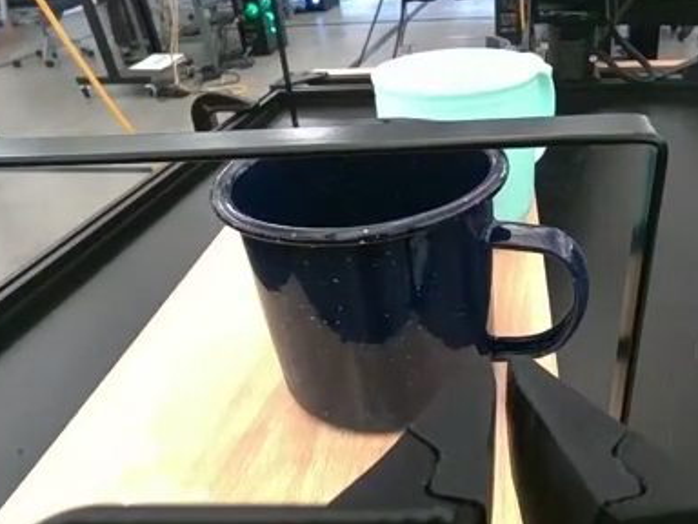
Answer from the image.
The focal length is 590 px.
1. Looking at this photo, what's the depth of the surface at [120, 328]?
41 centimetres from the camera.
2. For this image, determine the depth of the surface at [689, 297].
Roughly 33 centimetres.
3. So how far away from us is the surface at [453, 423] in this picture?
Approximately 7 centimetres.
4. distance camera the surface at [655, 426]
Around 26 centimetres.
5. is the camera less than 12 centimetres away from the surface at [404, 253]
no
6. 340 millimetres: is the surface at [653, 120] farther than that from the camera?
yes
